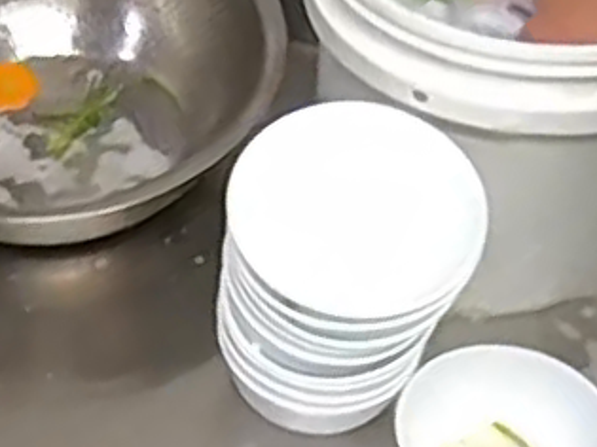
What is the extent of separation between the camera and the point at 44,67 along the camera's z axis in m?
0.785

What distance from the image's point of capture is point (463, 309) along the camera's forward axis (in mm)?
664

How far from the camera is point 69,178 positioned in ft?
2.350

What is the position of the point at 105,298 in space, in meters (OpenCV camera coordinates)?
(-0.123, 0.047, 0.676)

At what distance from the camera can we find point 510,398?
1.961 ft

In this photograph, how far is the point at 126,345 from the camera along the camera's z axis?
67.4cm

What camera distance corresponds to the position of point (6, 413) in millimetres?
632

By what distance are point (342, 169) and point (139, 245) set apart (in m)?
0.227

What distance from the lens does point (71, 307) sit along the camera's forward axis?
2.190 ft

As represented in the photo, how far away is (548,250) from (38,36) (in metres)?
0.377

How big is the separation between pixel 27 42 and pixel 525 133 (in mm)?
382

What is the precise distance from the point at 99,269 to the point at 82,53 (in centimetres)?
19.0

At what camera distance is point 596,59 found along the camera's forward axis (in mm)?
516

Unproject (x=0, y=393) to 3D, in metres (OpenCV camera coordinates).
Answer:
(-0.181, 0.103, 0.637)

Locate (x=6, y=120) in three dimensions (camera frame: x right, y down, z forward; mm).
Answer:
(-206, -74, 748)

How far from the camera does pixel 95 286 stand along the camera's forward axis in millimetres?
675
